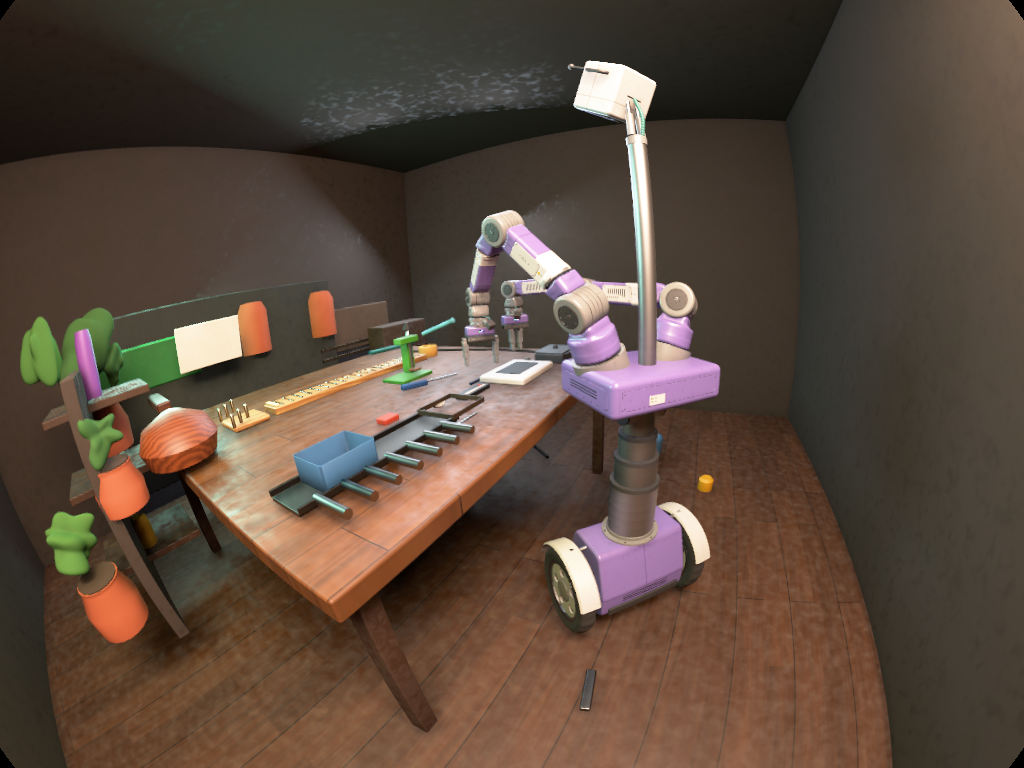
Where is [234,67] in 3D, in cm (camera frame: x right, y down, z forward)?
(-147.1, -167.8, 110.4)

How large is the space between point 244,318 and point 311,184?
163.0cm

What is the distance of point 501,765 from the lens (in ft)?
2.192

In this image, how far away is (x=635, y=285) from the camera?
1.105m

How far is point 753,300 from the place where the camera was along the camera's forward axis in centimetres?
266.1

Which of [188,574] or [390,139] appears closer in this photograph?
[188,574]

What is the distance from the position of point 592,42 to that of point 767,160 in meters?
1.825

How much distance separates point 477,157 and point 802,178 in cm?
303.5

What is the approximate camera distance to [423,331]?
3.408m

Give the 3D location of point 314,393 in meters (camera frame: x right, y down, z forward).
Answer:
(-0.901, 0.043, 1.568)

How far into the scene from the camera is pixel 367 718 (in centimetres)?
79.7

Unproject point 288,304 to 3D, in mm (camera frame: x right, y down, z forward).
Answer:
(-1607, -572, 2358)

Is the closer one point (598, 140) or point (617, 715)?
point (617, 715)

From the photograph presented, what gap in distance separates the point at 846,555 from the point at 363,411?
2279 millimetres

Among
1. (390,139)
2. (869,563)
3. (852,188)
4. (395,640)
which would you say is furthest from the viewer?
(390,139)

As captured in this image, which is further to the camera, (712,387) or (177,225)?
(177,225)

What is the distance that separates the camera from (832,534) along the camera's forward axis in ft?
4.332

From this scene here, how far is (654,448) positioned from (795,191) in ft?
9.313

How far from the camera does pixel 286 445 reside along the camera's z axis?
1092 mm

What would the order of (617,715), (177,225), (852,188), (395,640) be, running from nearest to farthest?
(395,640)
(617,715)
(852,188)
(177,225)

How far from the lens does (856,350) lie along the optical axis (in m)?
1.394

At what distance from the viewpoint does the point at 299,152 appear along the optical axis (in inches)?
101.06

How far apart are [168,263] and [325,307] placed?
132.2 centimetres
